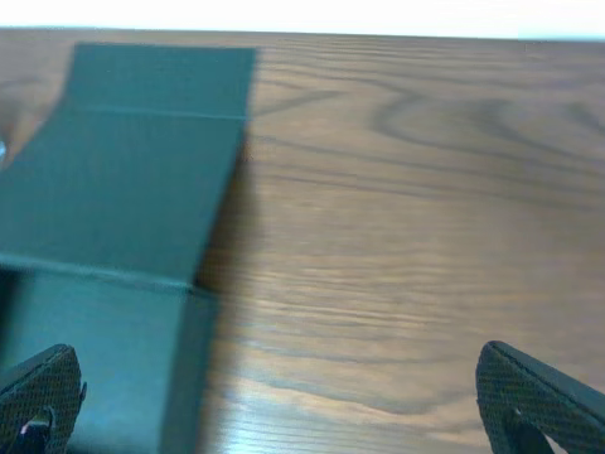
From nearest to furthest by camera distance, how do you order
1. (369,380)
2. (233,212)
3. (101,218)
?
(101,218) < (369,380) < (233,212)

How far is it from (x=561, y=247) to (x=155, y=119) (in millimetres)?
375

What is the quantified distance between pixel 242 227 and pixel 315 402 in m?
0.158

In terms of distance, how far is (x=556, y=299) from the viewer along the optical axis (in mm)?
338

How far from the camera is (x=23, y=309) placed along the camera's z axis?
352mm

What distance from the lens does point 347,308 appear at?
1.128 feet

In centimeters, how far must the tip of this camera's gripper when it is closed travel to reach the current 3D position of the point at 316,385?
25.5

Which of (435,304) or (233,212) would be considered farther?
(233,212)

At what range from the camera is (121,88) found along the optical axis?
1.315 ft

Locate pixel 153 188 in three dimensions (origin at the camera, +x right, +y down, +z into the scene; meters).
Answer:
(-0.122, -0.032, 0.326)

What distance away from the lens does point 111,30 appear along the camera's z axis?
16.48 inches

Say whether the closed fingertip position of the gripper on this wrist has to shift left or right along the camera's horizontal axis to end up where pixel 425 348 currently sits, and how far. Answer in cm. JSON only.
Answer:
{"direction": "right", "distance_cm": 10.5}

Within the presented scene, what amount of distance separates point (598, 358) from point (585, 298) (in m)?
0.046

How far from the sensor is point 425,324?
1.109 ft

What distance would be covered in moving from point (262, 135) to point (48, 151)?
0.197 meters

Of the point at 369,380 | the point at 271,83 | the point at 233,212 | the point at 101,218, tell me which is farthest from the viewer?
the point at 271,83

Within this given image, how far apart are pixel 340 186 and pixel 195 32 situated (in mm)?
224

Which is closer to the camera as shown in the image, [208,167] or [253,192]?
[208,167]

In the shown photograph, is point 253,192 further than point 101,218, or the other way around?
point 253,192

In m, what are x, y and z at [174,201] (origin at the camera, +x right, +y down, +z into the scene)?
(-0.102, -0.021, 0.318)

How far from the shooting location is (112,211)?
0.311 metres

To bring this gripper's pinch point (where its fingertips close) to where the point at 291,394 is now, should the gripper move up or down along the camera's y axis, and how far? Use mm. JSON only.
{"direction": "down", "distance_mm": 100}

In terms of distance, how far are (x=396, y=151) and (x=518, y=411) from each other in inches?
12.34

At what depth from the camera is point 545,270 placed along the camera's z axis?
1.127 feet

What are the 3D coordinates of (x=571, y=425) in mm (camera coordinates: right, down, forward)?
(42, 31, 67)

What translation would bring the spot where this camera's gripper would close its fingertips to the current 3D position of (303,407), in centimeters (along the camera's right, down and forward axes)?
(0.7, 11.0, 23.3)

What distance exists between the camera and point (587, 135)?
14.48 inches
